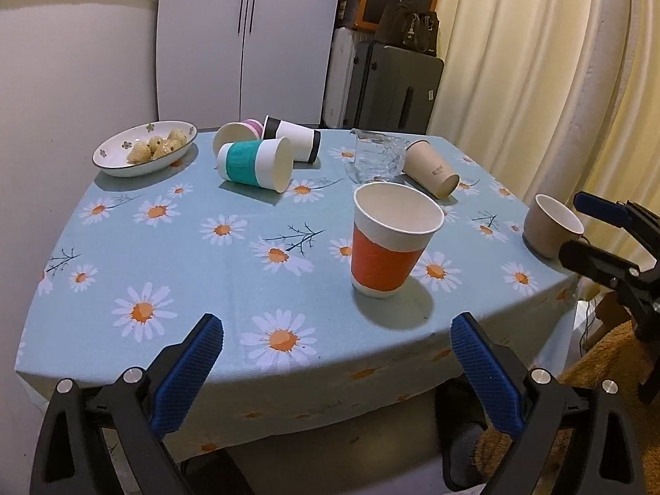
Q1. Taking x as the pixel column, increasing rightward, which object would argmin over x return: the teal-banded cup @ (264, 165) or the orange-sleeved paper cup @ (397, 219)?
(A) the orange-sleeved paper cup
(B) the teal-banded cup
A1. (B) the teal-banded cup

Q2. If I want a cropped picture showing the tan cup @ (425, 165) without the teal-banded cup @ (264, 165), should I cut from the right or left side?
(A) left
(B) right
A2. (A) left

